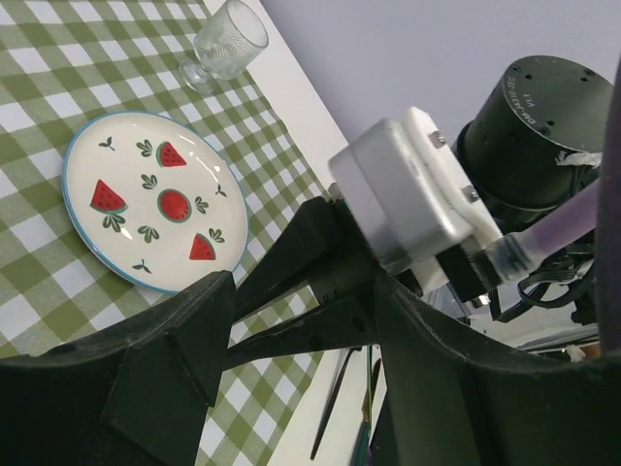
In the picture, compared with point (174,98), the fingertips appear lower.
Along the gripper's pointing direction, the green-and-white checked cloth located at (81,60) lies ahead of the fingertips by 30.9cm.
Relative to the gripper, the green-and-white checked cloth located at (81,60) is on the left.
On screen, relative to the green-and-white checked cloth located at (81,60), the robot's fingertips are lower.
